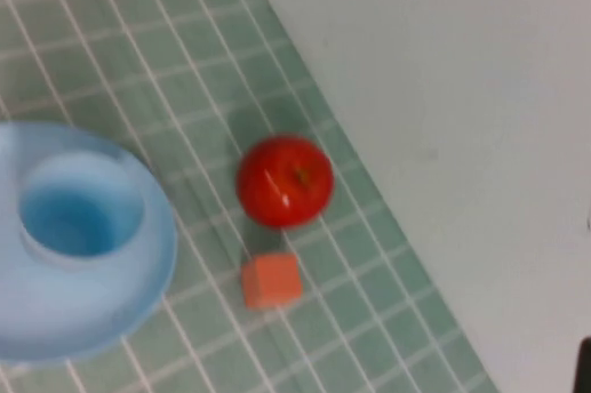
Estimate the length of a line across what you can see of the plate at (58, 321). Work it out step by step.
Physical size ≈ 17.3 cm
Edge pixels: (83, 131), (83, 354)
Size in pixels = 354 - 131 = 223 px
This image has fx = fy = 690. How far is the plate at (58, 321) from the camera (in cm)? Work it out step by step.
Distance from the camera = focal length · physical size / size in pixels = 690 · 17.3 / 223 = 53.5 cm
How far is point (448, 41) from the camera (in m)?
0.543
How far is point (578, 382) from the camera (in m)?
0.113
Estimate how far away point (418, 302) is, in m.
0.662
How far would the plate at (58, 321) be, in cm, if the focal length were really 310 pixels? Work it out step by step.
Distance from the camera = focal length · physical size / size in pixels = 310 · 17.3 / 223 = 24.0 cm
